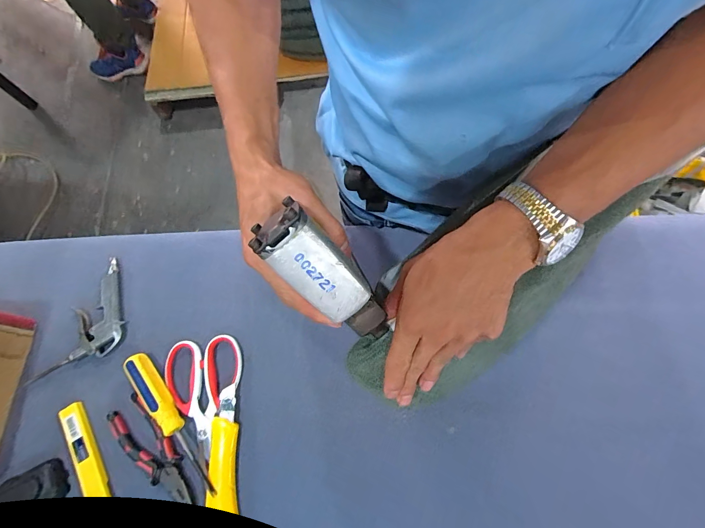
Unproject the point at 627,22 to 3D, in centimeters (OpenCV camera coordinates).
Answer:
(13.4, -11.8, 17.1)

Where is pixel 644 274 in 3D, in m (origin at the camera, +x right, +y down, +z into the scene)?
(0.407, 0.015, 0.489)

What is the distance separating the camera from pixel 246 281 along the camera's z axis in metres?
0.514

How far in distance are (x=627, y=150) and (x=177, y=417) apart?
0.513 metres

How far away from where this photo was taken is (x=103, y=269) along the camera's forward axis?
0.520 m

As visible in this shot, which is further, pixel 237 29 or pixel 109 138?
pixel 109 138

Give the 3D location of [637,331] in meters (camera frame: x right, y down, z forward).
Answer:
(0.378, 0.089, 0.464)

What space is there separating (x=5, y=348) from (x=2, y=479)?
159mm

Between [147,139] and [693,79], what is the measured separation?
1.775 meters

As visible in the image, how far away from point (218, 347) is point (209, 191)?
113.4 cm

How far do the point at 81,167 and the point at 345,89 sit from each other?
1.679m

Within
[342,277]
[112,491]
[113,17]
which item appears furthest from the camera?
[113,17]

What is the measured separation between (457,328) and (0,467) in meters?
0.585

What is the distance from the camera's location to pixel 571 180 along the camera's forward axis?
0.749 feet

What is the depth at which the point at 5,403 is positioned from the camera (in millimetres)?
454

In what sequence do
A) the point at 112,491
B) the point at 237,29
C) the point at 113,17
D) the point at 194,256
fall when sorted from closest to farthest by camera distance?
1. the point at 237,29
2. the point at 112,491
3. the point at 194,256
4. the point at 113,17

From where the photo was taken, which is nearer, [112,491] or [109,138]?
[112,491]

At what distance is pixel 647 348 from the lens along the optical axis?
1.517 ft

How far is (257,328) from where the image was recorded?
483 millimetres

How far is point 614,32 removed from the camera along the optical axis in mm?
177

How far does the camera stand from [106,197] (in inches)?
57.34

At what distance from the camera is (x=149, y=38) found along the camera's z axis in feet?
5.461

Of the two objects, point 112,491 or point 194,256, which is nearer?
point 112,491
